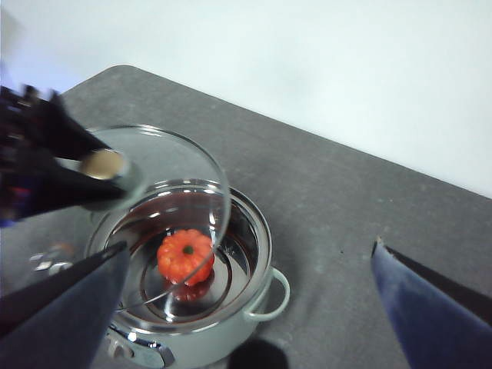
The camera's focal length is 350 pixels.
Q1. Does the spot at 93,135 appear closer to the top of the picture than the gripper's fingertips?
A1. yes

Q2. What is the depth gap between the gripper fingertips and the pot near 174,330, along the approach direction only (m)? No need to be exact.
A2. 0.18 meters

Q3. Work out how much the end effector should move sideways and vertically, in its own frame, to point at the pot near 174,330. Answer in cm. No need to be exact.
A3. left: 8 centimeters, then down: 21 centimeters

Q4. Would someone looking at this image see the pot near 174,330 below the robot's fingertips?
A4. yes

